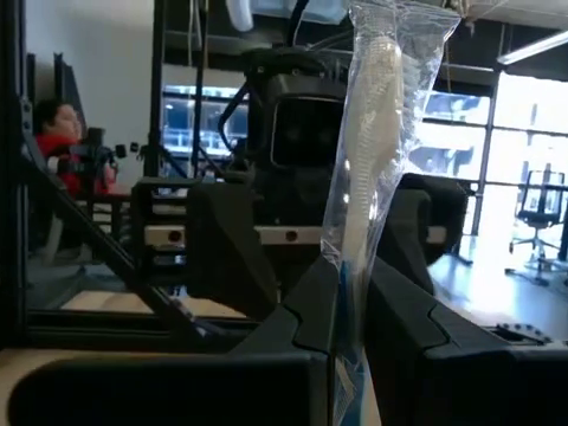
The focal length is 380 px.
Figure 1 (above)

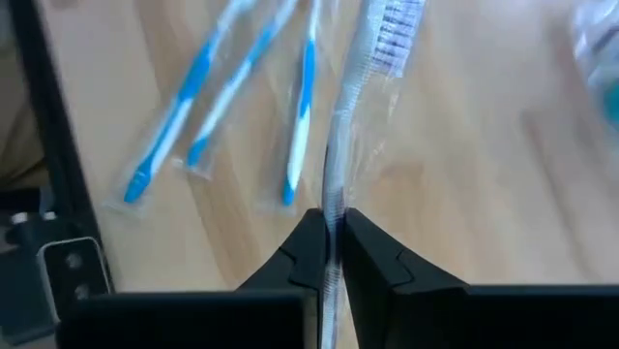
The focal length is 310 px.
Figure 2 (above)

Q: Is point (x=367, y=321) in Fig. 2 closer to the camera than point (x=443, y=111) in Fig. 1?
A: yes
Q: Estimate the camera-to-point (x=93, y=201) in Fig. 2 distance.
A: about 20 cm
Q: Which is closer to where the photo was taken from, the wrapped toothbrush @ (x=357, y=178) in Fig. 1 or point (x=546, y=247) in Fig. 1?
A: the wrapped toothbrush @ (x=357, y=178) in Fig. 1
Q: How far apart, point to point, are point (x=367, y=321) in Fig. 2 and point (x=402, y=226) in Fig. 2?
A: about 16 cm
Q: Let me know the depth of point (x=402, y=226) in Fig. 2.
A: about 22 cm
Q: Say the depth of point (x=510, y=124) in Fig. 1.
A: about 418 cm
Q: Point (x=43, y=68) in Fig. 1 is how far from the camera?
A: about 332 cm
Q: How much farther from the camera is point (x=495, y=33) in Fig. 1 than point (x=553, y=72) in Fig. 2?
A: 382 cm
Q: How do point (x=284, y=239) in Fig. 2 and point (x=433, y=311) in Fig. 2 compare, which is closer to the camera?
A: point (x=433, y=311) in Fig. 2
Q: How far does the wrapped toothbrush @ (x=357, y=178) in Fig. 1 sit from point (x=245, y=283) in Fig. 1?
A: about 7 cm
